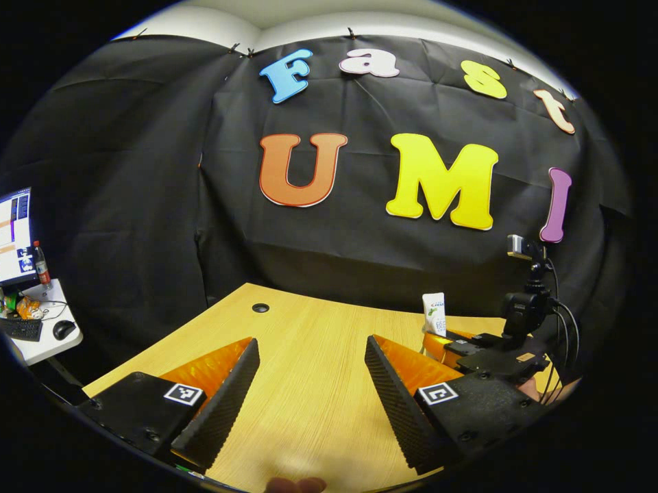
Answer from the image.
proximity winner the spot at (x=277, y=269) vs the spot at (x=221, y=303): The spot at (x=221, y=303)
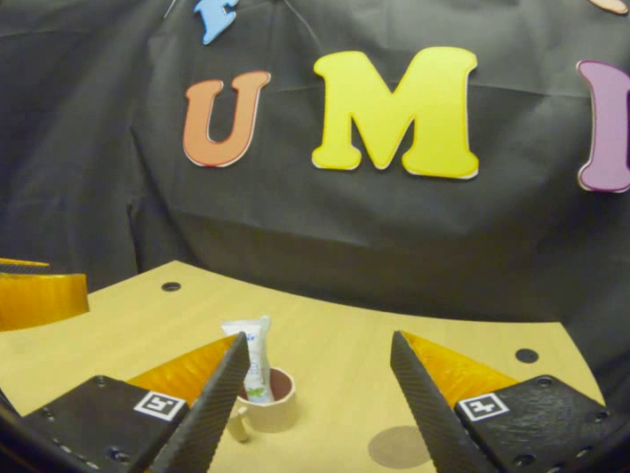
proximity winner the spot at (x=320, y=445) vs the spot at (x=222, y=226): The spot at (x=320, y=445)
